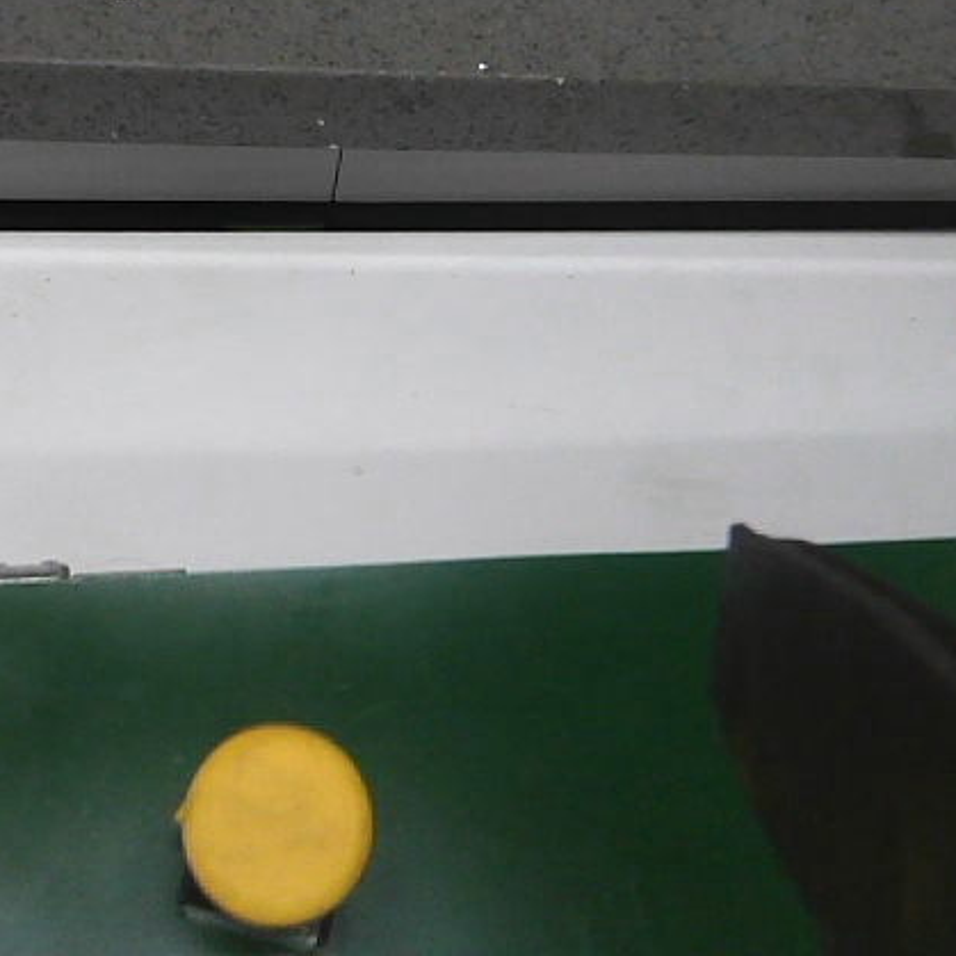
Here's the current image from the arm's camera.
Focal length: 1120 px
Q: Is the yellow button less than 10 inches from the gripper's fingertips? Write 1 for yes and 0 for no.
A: 1
